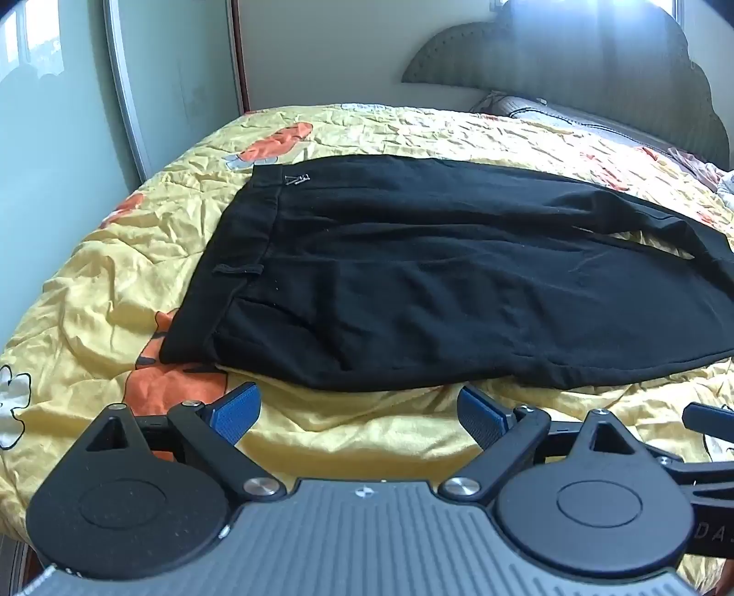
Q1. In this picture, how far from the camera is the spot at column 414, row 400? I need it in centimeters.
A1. 18.9 cm.

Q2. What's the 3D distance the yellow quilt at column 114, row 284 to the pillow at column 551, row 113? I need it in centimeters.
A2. 136.7 cm.

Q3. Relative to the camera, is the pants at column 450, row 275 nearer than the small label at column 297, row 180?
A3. Yes.

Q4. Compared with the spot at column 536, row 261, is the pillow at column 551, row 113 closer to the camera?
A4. No.

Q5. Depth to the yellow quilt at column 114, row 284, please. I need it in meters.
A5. 0.255 m.

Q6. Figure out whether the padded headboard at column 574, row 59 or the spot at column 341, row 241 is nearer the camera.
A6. The spot at column 341, row 241.

